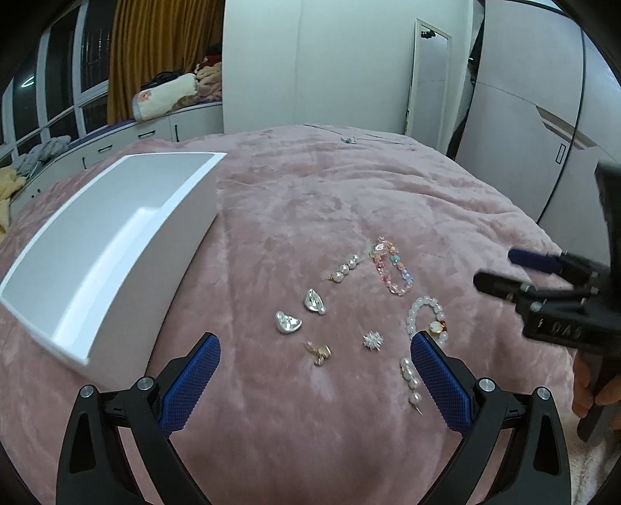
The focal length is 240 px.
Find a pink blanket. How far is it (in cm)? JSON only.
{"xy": [279, 430], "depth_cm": 15.7}
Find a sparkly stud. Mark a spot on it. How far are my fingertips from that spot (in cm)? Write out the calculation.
Where the fingertips would meet: pixel (312, 330), depth ~ 13.1 cm
Sparkly stud: pixel (313, 302), depth ~ 25.0 cm
Ahead = object depth - fingertip depth = 25.0 - 13.1 = 11.9 cm
Right of the fingertips ~ 0.1 cm
Down from the fingertips ~ 0.1 cm
Total distance = sqrt(ahead**2 + right**2 + down**2) = sqrt(11.9**2 + 0.1**2 + 0.1**2) = 11.9 cm
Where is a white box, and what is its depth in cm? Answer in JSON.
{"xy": [132, 227], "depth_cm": 29.0}
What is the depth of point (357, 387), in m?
0.193
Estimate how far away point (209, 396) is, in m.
0.165
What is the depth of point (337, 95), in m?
1.129
